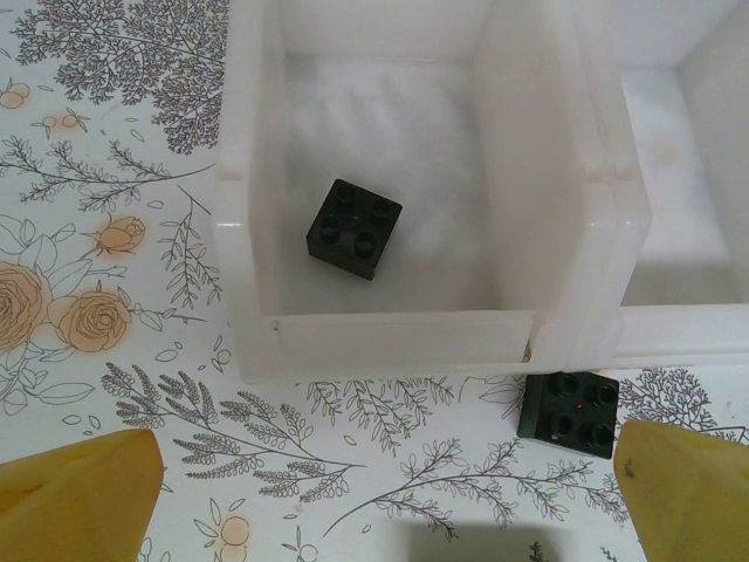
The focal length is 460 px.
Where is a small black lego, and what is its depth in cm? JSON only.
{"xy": [349, 233], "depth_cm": 19.2}
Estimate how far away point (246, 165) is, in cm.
13.6
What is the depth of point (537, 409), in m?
0.179
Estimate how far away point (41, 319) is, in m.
0.191
